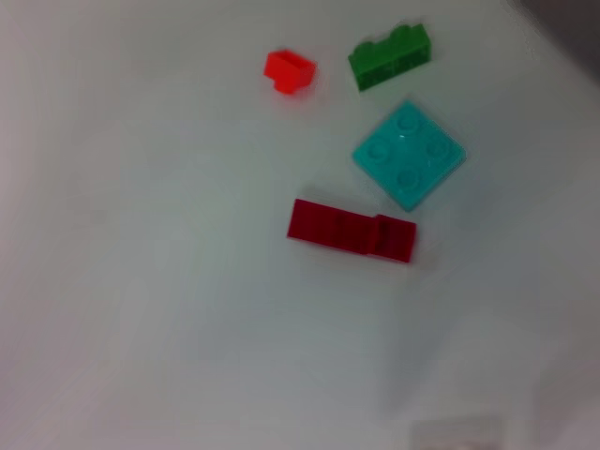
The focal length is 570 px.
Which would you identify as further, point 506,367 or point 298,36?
point 298,36

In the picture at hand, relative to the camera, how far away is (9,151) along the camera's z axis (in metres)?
0.273

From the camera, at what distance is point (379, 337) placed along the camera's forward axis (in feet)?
0.738

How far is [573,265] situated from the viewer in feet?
0.712

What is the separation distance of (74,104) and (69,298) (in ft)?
0.301

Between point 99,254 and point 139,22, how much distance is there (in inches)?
4.41

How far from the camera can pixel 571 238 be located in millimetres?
219

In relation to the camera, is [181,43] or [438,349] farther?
[181,43]

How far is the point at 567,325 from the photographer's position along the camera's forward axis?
21.3cm

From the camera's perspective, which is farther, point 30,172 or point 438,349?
point 30,172

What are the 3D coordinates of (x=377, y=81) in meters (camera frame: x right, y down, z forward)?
(0.030, -0.063, 0.242)

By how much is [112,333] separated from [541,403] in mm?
174

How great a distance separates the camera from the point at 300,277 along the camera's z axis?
235 mm

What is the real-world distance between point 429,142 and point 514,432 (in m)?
0.113

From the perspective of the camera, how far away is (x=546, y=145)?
0.227 meters

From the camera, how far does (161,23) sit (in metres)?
0.270

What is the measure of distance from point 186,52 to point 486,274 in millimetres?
166

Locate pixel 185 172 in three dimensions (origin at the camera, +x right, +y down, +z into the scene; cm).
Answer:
(-5.4, -2.5, 25.4)

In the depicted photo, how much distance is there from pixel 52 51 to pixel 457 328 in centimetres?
22.9

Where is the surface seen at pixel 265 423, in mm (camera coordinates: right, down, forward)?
(-16, 78, 227)

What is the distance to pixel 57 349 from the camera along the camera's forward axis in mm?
250
